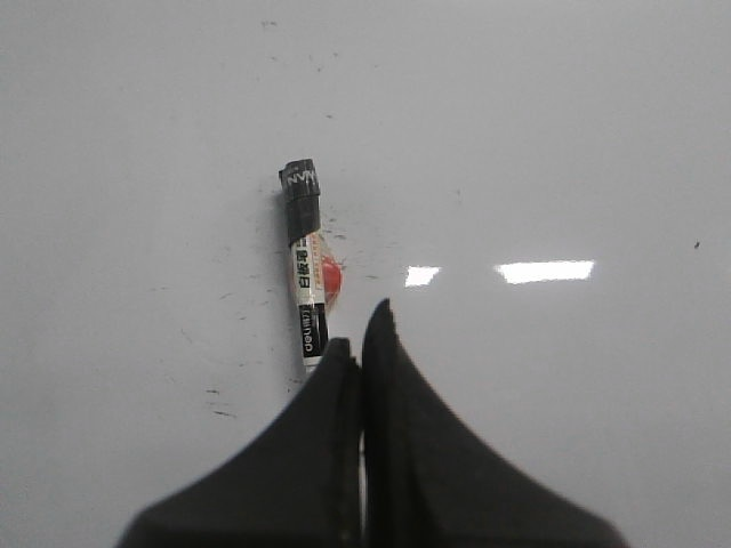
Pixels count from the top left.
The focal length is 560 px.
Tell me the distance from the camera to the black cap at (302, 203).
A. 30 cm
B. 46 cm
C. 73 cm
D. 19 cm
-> A.
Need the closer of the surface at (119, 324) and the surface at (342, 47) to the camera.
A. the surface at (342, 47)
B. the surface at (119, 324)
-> B.
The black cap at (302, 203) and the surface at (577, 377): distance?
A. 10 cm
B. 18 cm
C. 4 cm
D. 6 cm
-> B.
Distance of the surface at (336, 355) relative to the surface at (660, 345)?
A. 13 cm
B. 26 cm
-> B.
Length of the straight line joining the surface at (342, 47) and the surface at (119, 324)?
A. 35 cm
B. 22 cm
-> B.
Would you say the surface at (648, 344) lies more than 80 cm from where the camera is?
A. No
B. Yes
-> A.
